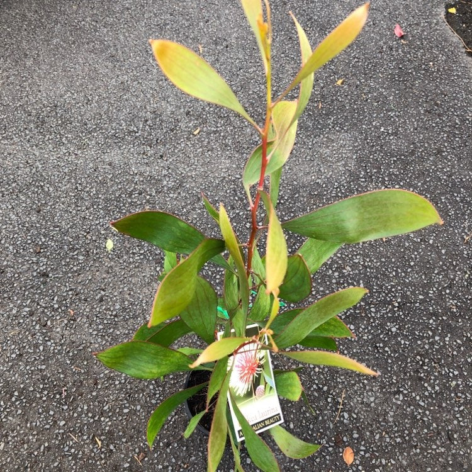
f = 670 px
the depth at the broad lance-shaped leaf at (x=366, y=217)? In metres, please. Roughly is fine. 0.53 m.
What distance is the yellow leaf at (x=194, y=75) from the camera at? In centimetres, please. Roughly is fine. 47 cm.
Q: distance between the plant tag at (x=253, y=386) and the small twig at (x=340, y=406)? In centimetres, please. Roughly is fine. 21 cm.
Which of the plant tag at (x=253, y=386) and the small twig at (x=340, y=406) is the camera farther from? The small twig.
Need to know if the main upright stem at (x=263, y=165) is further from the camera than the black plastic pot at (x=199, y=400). No.
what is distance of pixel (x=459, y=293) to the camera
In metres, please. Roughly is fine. 0.97 m.
